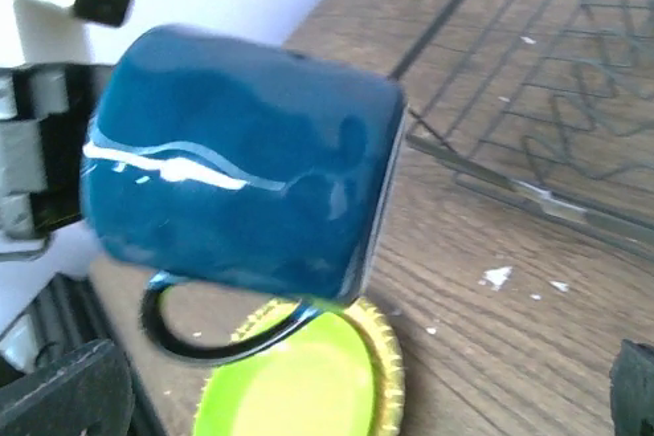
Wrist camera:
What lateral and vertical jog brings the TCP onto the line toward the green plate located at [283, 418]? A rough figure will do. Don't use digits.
Left by two inches, down by nine inches.
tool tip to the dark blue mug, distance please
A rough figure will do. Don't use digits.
Three inches.
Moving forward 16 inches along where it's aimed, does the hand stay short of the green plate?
No.
